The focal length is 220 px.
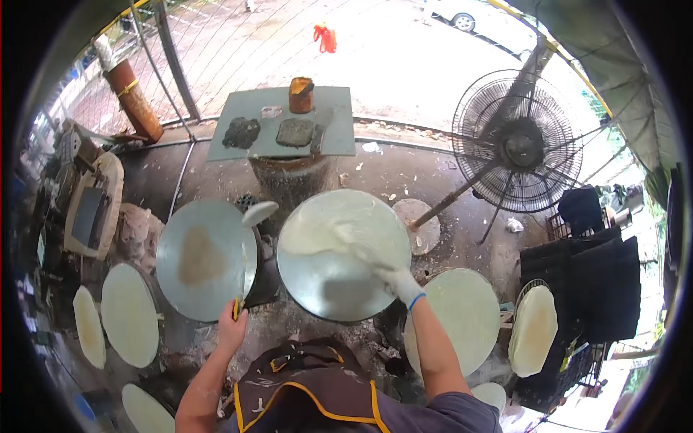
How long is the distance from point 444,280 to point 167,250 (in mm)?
908

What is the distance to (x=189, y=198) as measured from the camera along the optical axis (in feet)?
4.68

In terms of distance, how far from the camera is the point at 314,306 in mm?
569

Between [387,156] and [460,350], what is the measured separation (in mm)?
1546

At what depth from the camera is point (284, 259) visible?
0.61m

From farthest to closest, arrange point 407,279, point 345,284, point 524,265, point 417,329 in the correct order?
point 524,265 → point 345,284 → point 407,279 → point 417,329

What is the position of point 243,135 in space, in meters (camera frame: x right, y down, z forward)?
(-0.321, -0.261, 0.591)

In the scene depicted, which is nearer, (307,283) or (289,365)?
(289,365)

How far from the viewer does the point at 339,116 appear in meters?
0.70

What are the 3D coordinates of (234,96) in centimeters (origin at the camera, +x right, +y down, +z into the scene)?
(-44.0, -47.9, 67.7)

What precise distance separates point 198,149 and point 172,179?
0.36 meters

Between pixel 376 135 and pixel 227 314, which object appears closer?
pixel 227 314

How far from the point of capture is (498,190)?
0.67 meters

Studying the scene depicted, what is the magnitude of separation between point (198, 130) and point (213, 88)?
0.47 m

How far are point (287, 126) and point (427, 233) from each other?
1.29 m

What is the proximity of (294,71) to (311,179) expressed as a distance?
1.44m

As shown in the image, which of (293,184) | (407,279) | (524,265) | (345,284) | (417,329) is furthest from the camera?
(524,265)

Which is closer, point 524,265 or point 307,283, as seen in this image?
point 307,283

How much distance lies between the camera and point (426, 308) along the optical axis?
1.552 ft

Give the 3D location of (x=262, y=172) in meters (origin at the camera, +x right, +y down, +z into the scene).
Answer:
(-0.294, -0.163, 0.705)

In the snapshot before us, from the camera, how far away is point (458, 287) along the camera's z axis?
619 millimetres

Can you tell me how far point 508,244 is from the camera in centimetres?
174.5

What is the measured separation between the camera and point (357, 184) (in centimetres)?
164.8
